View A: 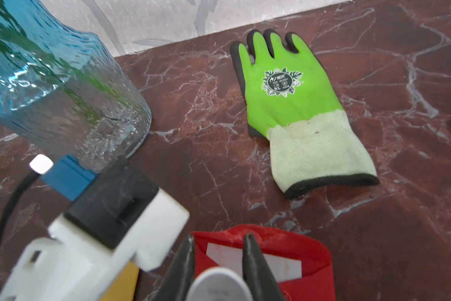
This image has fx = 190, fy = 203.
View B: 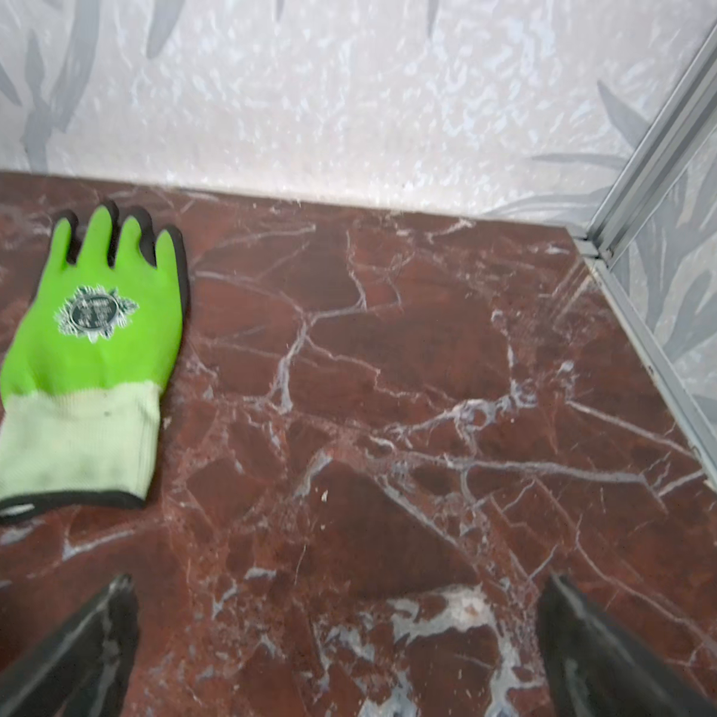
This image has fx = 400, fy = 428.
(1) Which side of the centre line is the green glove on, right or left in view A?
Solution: right
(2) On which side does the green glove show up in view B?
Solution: left
